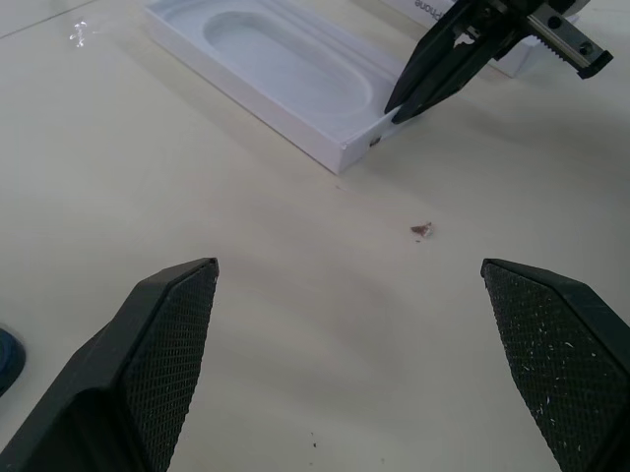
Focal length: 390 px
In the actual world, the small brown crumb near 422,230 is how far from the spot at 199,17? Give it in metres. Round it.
Around 0.21 m
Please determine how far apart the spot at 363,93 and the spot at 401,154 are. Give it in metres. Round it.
Around 0.05 m
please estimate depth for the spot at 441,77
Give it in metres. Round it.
Around 0.21 m
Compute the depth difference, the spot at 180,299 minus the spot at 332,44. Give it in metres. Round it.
Around -0.19 m
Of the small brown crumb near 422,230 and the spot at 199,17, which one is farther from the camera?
The spot at 199,17
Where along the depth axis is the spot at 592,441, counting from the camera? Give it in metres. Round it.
Around 0.06 m
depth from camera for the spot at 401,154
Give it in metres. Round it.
Around 0.24 m
